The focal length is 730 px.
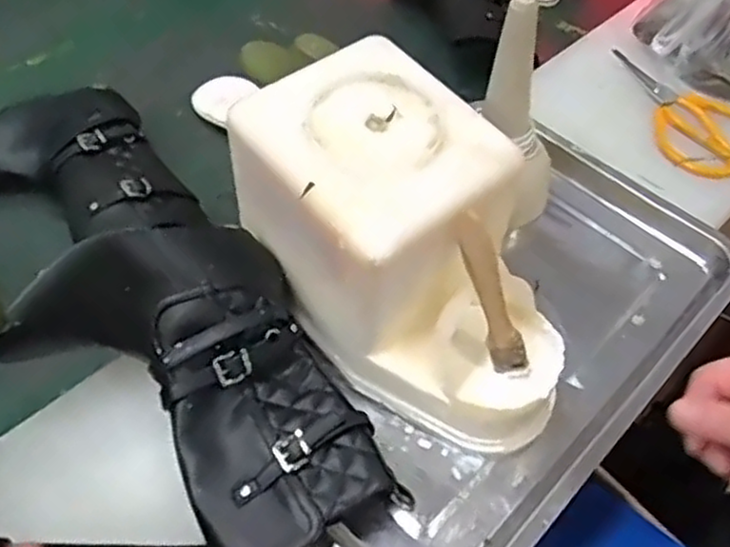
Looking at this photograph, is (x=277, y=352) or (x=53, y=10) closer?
(x=277, y=352)

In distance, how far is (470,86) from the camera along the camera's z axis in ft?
2.403

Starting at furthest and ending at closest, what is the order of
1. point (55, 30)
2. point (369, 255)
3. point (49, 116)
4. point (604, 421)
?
point (55, 30) > point (49, 116) > point (604, 421) > point (369, 255)

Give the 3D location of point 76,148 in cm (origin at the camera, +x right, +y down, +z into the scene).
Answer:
(-24.9, -11.0, 65.3)

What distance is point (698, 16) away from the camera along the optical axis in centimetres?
68.4

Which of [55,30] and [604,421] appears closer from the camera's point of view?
[604,421]

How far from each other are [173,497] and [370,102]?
264 mm

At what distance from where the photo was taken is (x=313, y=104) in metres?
0.444

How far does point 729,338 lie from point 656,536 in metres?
0.243

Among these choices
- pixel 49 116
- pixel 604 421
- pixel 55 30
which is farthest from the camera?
pixel 55 30

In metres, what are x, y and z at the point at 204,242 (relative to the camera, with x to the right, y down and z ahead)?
(-0.101, -0.021, 0.477)

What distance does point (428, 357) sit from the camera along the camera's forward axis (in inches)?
18.42

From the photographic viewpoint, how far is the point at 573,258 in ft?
1.929

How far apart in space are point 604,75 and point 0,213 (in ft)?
1.942

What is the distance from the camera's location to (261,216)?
19.42 inches

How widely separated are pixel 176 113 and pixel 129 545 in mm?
459

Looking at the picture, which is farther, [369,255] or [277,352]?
[277,352]

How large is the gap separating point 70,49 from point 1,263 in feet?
0.908

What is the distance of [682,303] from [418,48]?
39.1 centimetres

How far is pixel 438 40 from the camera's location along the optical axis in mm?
755

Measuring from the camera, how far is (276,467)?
449 mm

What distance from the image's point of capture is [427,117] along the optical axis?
1.450ft

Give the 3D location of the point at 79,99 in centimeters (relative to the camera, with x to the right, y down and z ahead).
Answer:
(-26.5, -16.4, 69.7)
